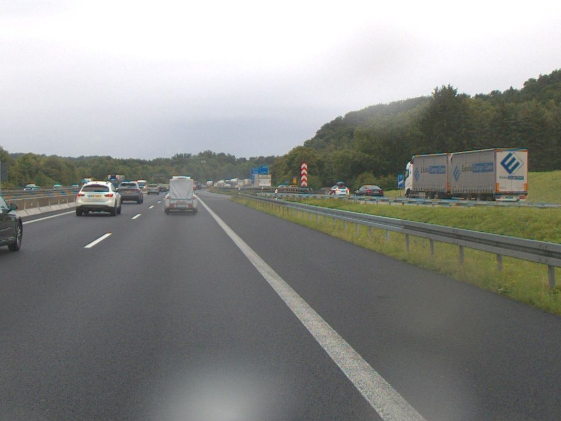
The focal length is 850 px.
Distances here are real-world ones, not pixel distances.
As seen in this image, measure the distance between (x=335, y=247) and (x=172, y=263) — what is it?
20.6ft

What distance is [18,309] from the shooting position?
10.2 m

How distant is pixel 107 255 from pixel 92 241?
4.72m

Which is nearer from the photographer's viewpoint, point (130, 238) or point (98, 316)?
point (98, 316)

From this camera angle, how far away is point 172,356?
24.9 ft

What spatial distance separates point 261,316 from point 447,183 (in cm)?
6391

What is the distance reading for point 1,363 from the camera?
7.11 metres

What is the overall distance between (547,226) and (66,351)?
669 inches

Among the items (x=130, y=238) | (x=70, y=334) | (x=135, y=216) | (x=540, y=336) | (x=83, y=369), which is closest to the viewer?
(x=83, y=369)

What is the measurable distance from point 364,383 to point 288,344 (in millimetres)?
1685

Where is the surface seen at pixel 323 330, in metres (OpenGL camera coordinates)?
(0.46, -1.22, -9.19)

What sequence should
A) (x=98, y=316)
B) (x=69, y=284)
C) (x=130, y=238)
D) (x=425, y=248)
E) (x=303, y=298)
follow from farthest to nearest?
(x=130, y=238) → (x=425, y=248) → (x=69, y=284) → (x=303, y=298) → (x=98, y=316)

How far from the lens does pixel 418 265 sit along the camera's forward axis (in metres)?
17.7

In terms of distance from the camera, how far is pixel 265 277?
1420cm

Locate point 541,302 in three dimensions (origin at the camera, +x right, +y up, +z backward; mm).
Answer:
(3530, -1186, -11910)

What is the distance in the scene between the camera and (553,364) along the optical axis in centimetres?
775

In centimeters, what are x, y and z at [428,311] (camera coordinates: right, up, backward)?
(185, -120, -1086)

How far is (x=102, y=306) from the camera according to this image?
10.6 meters

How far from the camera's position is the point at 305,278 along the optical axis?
1443 centimetres

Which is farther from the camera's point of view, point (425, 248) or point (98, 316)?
point (425, 248)

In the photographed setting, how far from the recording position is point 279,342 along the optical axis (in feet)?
28.0

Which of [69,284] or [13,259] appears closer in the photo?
[69,284]

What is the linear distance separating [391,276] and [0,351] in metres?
8.97
